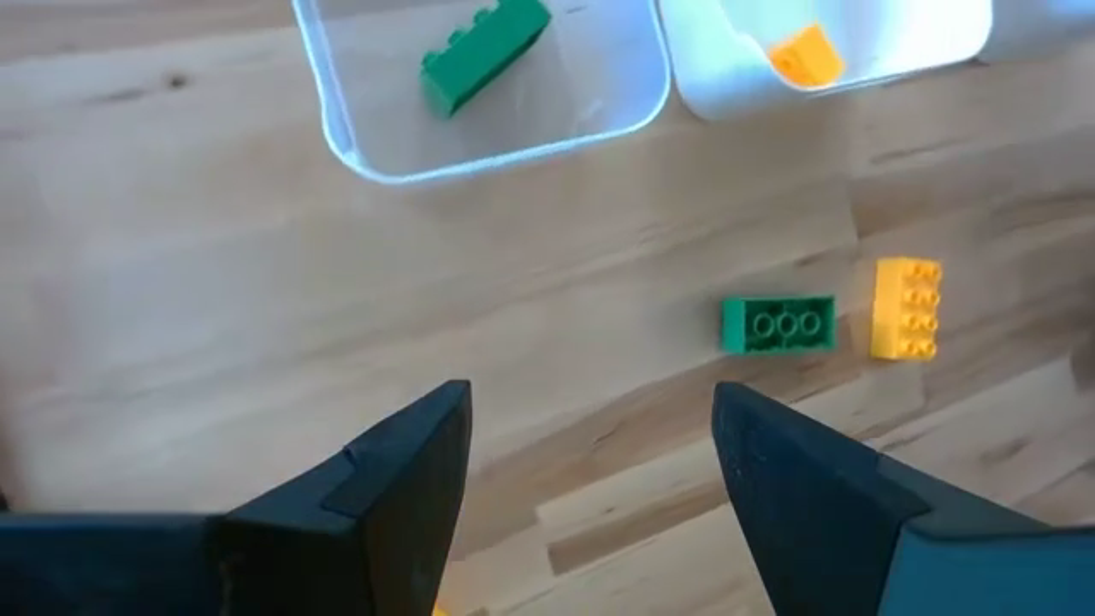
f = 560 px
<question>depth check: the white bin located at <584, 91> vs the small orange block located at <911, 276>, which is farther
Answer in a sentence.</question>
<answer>In terms of distance to the camera, between the white bin located at <584, 91> and the small orange block located at <911, 276> the larger belongs to the small orange block.</answer>
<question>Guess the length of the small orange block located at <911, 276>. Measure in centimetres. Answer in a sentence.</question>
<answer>The true length of the small orange block located at <911, 276>, not its pixel size, is 6.3 cm.</answer>
